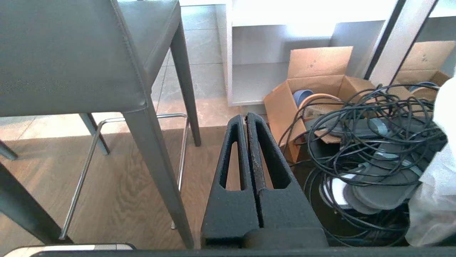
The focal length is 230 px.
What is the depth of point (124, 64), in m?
0.281
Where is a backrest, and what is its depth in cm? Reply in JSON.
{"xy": [72, 71], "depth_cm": 27.9}
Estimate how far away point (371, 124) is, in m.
0.581
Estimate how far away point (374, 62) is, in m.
0.892
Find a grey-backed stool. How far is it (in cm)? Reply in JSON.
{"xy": [84, 46], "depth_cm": 25.9}
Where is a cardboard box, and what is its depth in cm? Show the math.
Location: (317, 67)
Endpoints: (265, 107), (349, 59)
Size in the image = √((349 - 265)² + (107 - 59)²) = 97 px
Real size ≈ 36.5 cm
Distance = focal length × real size / size in the image = 230 × 36.5 / 97 = 86.5 cm
